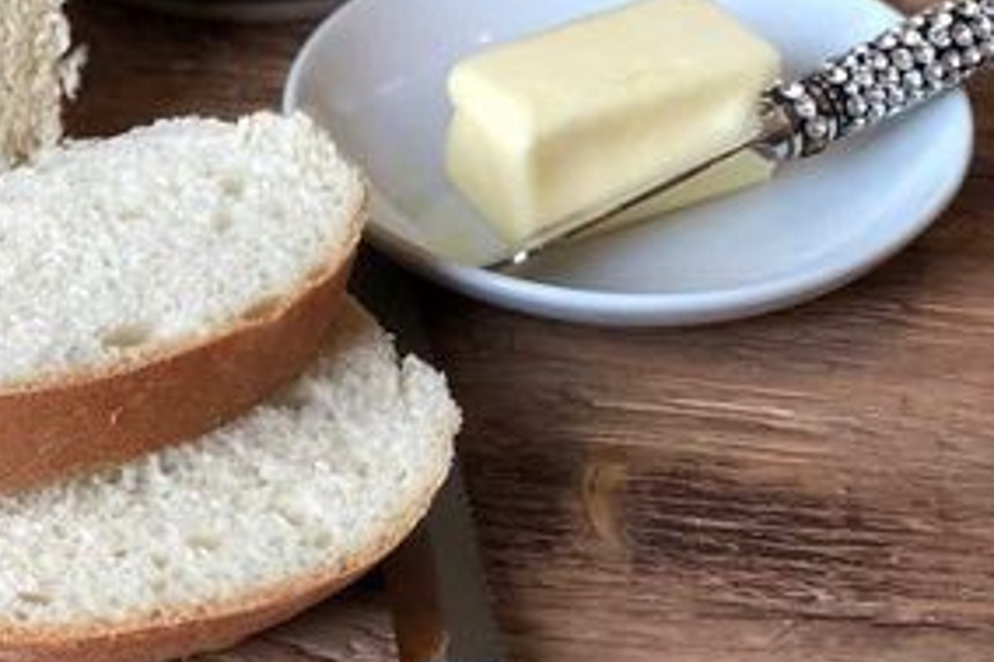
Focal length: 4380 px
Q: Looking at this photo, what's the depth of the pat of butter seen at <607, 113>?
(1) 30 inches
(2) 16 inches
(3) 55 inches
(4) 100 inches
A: (1)
